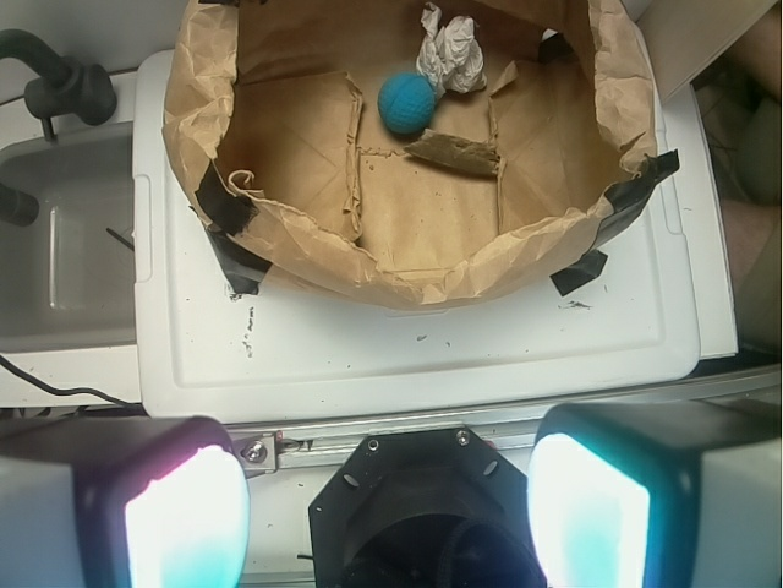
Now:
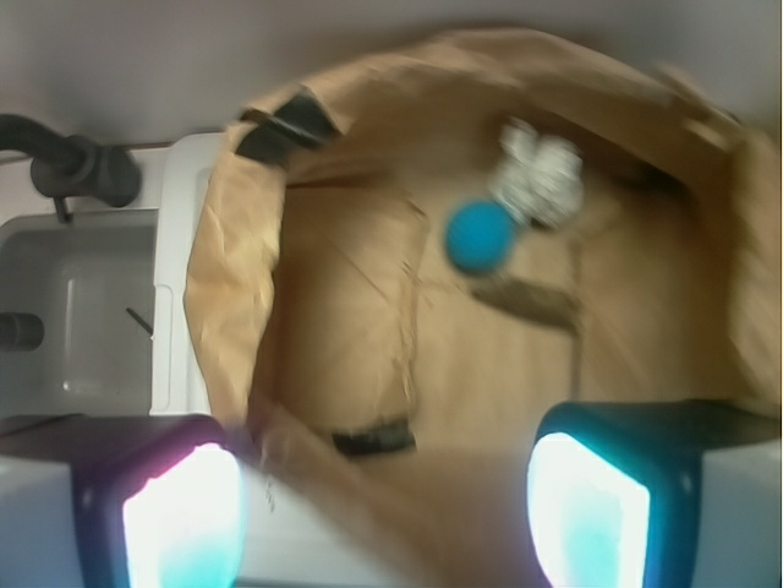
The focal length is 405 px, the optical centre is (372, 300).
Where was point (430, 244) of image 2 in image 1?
[367, 119]
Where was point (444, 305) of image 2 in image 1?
[384, 168]
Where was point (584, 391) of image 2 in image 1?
[506, 226]
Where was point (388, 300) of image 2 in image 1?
[336, 167]
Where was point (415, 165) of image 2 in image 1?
[351, 57]
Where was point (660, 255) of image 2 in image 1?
[557, 110]
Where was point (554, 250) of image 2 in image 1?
[472, 117]
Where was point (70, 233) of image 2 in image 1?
[55, 154]
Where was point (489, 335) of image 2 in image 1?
[424, 189]
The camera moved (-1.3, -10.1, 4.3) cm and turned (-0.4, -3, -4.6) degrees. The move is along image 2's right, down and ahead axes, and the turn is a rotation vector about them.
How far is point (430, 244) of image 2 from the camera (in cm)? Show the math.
Same point in image 1: (367, 119)
Lens distortion: small
With the camera's turn undone = (367, 119) rotated by (0.4, 3, 4.6) degrees = (403, 116)
Shift in y = 116 - 244 = -128 px
Pixels from centre = 116 - 300 = -184 px
Depth = (focal length · move down - pixels from centre · move ahead) / shift = (405 · (-10.1) - (-184) · 4.3) / (-128) = (-4090.5 - (-791.2)) / (-128) = -3299.3 / (-128) = 25.8 cm
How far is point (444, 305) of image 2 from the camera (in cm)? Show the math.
Same point in image 1: (384, 168)
Lens distortion: small
With the camera's turn undone = (384, 168) rotated by (0.4, 3, 4.6) degrees = (416, 167)
Shift in y = 167 - 305 = -138 px
Pixels from centre = 167 - 300 = -133 px
Depth = (focal length · move down - pixels from centre · move ahead) / shift = (405 · (-10.1) - (-133) · 4.3) / (-138) = (-4090.5 - (-571.9)) / (-138) = -3518.6 / (-138) = 25.5 cm
